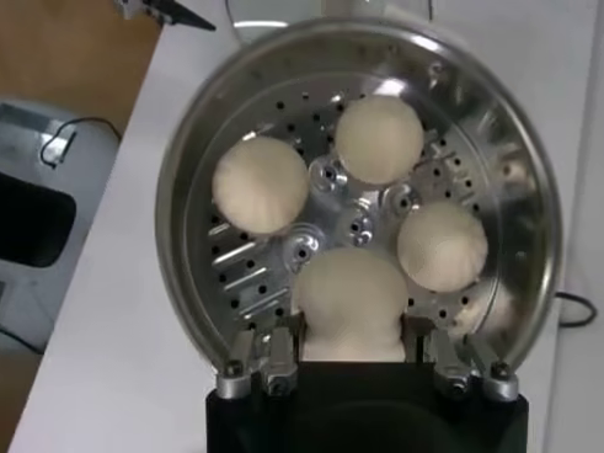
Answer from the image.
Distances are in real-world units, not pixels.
range pixel (111,202) to pixel (310,186) ... 26.1 cm
pixel (111,202) distance from viewpoint ... 47.9 cm
nearer the camera, pixel (310,186) or pixel (528,307) ... Pixel (528,307)
pixel (567,19) depth ... 57.8 cm
range offset pixel (63,144) behind pixel (594,153) ... 47.1 cm
camera depth of pixel (68,293) ... 45.8 cm
